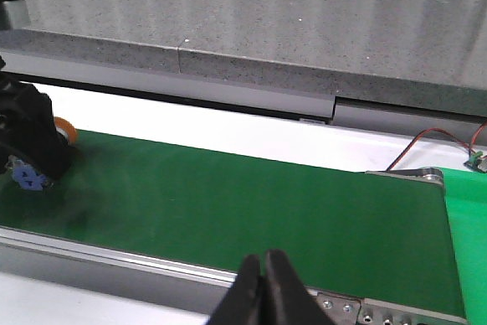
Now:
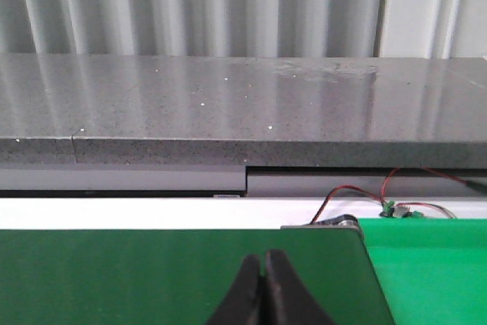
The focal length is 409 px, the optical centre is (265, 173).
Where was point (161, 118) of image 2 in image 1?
[260, 34]
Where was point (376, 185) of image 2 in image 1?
[467, 131]
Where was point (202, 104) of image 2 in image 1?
[300, 19]
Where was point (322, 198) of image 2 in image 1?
[408, 138]
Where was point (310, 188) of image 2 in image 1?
[397, 124]
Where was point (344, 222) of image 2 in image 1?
[429, 176]
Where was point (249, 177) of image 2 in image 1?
[338, 106]
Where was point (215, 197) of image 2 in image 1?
[301, 121]
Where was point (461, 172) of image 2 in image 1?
out of view
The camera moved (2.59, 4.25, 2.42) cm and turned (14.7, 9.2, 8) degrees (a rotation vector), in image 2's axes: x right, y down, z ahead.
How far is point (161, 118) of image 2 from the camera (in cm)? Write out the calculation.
In image 1: (260, 34)
Lens distortion: small
Without the rotation = (260, 34) rotated by (-14.7, -9.2, -8) degrees = (184, 149)
Shift in y = 149 - 118 = 31 px
Pixels from centre = 149 - 173 = -24 px
Depth = (focal length × move down - pixels from centre × move ahead) / shift = (409 × 4.25 - (-24) × 2.42) / 31 = (1738.25 - (-58.08)) / 31 = 1796.33 / 31 = 57.9 cm
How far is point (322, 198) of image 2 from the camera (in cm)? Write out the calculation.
In image 1: (408, 138)
Lens distortion: small
Without the rotation = (408, 138) rotated by (-14.7, -9.2, -8) degrees = (339, 228)
Shift in y = 228 - 198 = 30 px
Pixels from centre = 228 - 173 = 55 px
Depth = (focal length × move down - pixels from centre × move ahead) / shift = (409 × 4.25 - 55 × 2.42) / 30 = (1738.25 - 133.1) / 30 = 1605.15 / 30 = 53.5 cm
